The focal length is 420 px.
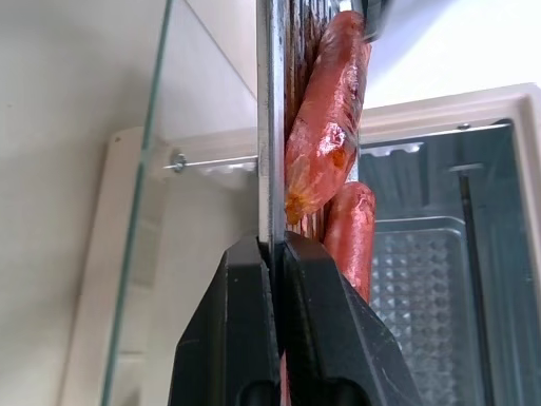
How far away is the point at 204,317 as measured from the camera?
6.6cm

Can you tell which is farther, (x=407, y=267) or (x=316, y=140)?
(x=407, y=267)

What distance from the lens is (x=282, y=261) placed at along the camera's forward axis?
8.5cm

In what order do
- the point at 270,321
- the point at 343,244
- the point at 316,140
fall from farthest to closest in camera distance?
the point at 343,244
the point at 316,140
the point at 270,321

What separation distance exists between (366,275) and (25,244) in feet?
0.395

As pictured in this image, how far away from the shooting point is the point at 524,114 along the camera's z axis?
241 millimetres

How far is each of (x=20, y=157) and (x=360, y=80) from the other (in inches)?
4.81

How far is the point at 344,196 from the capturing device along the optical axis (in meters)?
0.145

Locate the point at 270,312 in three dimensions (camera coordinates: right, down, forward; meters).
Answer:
(0.000, 0.017, 0.065)

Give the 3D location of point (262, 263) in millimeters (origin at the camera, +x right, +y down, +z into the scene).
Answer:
(-2, 11, 77)

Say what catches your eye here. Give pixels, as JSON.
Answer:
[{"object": "lowered glass door", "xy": [138, 264]}]

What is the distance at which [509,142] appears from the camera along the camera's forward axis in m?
0.251

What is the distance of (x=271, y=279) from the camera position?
0.082m

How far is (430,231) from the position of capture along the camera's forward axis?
0.346 meters

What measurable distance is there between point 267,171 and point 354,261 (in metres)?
0.061

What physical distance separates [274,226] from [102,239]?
115mm

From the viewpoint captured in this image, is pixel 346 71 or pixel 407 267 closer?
pixel 346 71

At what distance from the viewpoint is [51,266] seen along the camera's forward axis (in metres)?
0.153
